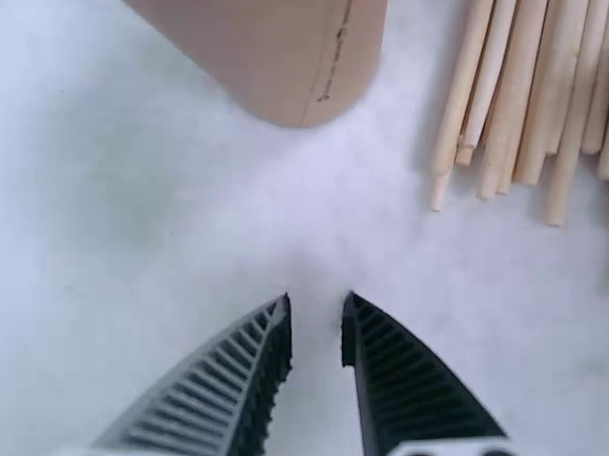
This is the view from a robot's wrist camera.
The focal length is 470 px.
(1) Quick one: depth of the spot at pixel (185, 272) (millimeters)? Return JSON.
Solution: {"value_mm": 159}
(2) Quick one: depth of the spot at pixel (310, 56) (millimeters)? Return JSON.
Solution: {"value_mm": 109}
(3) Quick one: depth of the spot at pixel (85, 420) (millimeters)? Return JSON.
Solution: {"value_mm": 159}
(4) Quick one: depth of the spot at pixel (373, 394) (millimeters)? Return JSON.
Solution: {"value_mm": 96}
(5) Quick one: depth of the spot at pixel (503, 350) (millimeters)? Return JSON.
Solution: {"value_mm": 136}
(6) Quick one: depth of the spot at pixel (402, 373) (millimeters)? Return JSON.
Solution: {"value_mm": 101}
